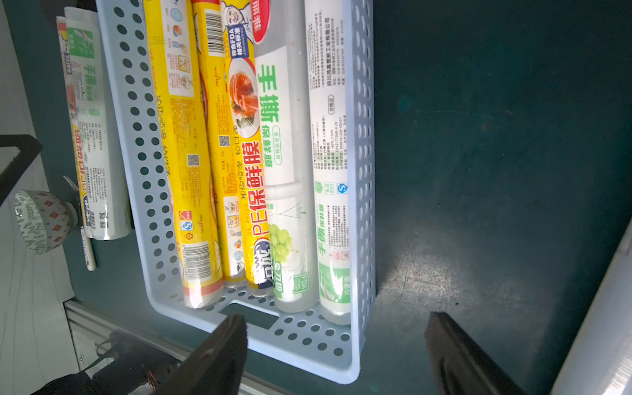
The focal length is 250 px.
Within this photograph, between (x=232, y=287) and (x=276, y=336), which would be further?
(x=232, y=287)

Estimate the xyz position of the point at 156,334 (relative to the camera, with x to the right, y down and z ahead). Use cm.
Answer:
(-28.9, 23.3, 46.9)

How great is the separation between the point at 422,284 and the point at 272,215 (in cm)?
15.6

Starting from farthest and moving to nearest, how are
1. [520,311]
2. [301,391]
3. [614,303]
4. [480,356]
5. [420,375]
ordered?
[301,391]
[420,375]
[520,311]
[614,303]
[480,356]

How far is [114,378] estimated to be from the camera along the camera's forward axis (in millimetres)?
437

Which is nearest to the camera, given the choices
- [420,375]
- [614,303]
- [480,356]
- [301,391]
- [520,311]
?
[480,356]

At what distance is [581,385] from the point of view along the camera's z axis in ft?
0.55

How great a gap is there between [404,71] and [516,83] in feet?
0.27

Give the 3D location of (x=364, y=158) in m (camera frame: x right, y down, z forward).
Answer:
(0.040, -0.029, 0.199)

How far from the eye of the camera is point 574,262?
0.18 meters

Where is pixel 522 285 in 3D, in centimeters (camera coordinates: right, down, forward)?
(17.3, 6.8, 20.0)

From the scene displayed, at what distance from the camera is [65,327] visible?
62.0 centimetres

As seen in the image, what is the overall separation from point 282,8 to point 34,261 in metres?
0.73

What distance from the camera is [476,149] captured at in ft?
0.65

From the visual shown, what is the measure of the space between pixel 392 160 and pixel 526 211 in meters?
0.11

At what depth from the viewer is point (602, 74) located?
15.7 centimetres

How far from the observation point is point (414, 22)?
201 millimetres

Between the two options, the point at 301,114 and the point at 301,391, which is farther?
the point at 301,391

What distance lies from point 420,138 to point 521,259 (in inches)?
4.88

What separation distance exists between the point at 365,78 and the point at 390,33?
0.05m

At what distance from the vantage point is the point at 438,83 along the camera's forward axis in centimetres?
20.1

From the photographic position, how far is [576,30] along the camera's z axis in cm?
15.9

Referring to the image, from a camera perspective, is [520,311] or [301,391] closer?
[520,311]
